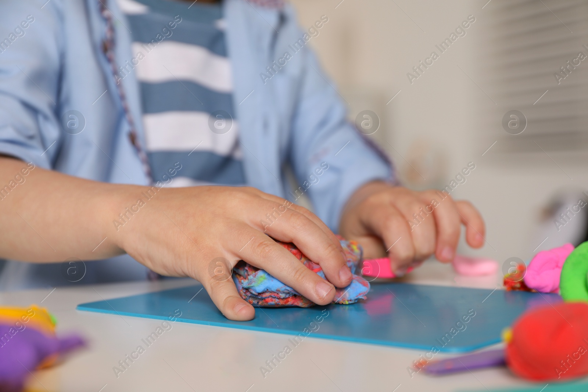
the multicolored play dough lump major axis length ... 64 millimetres.
est. distance the multicolored play dough lump seen at 287,295 to the pink play dough piece seen at 380,268 ... 111 millimetres.
measured depth of the multicolored play dough lump ... 369 millimetres.
